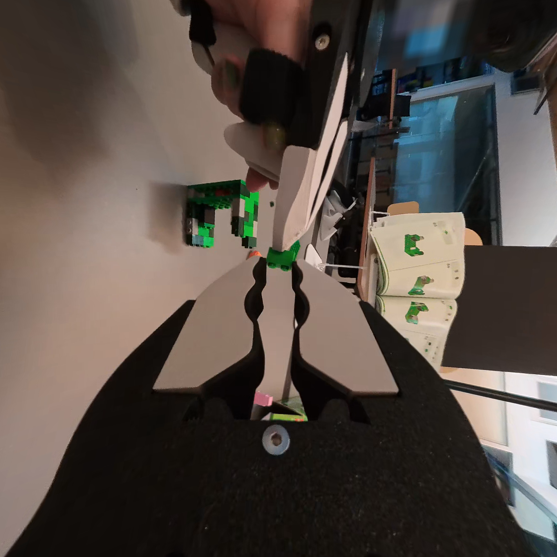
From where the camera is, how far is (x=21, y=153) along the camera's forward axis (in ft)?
0.423

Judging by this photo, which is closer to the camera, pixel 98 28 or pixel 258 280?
pixel 258 280

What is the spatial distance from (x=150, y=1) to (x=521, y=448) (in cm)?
444.7

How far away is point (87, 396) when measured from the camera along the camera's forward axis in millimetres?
168

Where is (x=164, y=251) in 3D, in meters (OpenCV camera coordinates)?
(-0.105, -0.025, 0.217)

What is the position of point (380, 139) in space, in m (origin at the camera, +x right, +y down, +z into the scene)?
(2.168, -2.966, 4.982)

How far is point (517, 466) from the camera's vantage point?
2690 mm

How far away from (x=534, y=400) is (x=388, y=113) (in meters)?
3.369

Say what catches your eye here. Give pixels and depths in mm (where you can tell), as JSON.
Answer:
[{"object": "open instruction booklet", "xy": [422, 271], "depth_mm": 485}, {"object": "green arch-shaped build", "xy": [220, 214]}]

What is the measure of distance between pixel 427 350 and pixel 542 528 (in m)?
3.605

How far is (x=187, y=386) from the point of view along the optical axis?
6.3 cm

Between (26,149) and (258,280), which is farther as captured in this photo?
(26,149)

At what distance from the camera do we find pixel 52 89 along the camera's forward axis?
139 millimetres

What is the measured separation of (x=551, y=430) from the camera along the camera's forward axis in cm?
265.7

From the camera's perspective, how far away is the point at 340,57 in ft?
0.305

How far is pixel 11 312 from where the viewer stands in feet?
0.427

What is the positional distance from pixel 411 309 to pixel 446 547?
536 mm

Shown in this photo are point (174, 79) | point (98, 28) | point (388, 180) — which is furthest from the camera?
point (388, 180)
